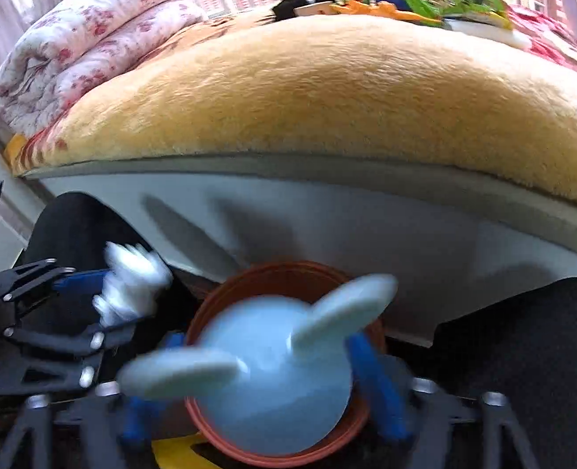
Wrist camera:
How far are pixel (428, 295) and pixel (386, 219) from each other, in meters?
around 0.124 meters

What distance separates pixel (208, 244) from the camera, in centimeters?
around 40.4 centimeters

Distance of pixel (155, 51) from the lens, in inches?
around 18.1 inches

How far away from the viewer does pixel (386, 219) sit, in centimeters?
around 20.3 centimeters

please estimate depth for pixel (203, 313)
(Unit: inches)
around 12.3 inches

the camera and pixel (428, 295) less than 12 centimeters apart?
no

